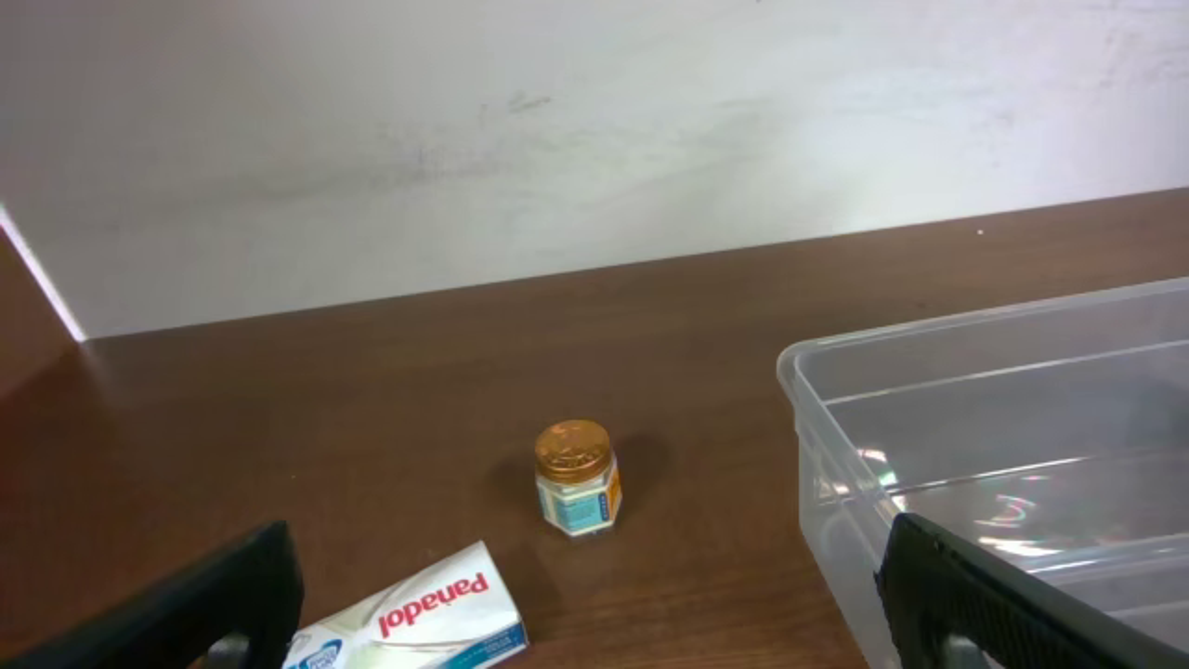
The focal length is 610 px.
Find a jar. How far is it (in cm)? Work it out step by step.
Location: (580, 495)
Opposite edges: (569, 420), (585, 534)
Span in pixels = √((585 - 569)² + (534 - 420)²) = 115 px
Real span ≈ 6.0 cm
Depth = focal length · real span / span in pixels = 610 · 6.0 / 115 = 31.8 cm
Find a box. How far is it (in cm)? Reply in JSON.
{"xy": [439, 621], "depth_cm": 25.9}
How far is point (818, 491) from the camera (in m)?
0.270
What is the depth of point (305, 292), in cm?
64.7
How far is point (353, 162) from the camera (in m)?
0.585
